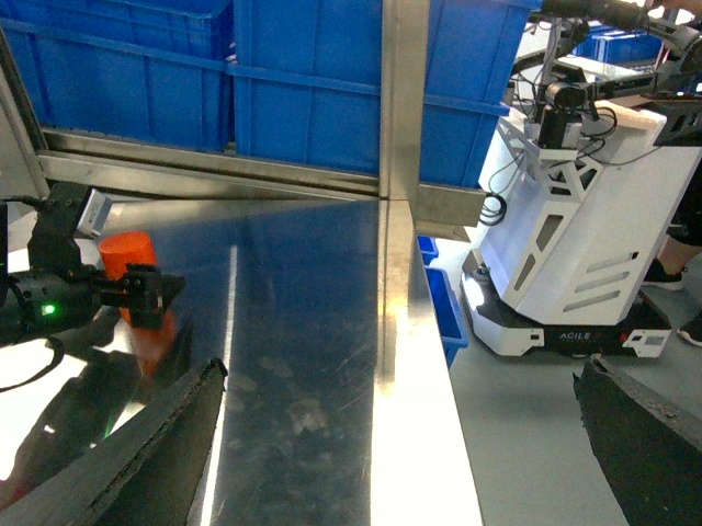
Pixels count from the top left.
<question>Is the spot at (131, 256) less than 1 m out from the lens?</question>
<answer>yep</answer>
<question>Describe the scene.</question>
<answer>A dark, shiny surface with metal edging sits in front of shelving that holds large blue crates. On the left, a black robot gripper is at a rounded orange object. On the right, a white machine with a black base stands on a grey floor.</answer>
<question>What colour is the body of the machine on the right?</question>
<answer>The machine's body is mostly white.</answer>
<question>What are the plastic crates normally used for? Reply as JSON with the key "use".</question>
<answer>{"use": "storing and carrying items"}</answer>
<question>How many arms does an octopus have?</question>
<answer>An octopus has eight arms.</answer>
